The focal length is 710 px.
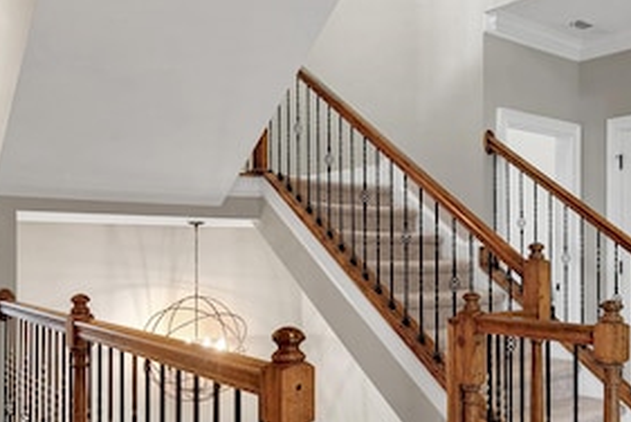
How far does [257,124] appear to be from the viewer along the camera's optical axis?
371cm

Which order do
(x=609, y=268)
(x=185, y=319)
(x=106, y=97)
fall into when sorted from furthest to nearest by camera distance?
(x=185, y=319), (x=609, y=268), (x=106, y=97)

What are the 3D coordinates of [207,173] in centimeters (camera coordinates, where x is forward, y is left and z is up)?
(397, 59, 20)

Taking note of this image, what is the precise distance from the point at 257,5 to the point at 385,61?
2.33m

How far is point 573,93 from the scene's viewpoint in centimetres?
499

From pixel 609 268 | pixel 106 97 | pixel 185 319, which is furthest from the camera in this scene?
pixel 185 319

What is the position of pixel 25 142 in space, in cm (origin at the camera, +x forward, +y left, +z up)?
(336, 133, 31)

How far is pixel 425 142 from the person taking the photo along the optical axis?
4893 millimetres

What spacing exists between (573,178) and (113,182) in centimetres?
313

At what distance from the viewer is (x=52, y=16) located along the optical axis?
2868 mm

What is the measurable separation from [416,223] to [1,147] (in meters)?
2.65

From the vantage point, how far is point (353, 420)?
5043 millimetres

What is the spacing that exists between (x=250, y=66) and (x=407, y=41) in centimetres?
207

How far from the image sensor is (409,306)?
3.82 m

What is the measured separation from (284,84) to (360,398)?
100 inches

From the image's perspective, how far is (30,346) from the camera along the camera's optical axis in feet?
10.3

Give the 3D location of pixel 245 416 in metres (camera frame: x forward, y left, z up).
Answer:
(5.64, 0.55, -1.66)

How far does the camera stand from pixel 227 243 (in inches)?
226

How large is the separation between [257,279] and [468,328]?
3.38 metres

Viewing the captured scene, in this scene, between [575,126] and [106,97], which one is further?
[575,126]

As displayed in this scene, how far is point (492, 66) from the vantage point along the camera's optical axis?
454 centimetres
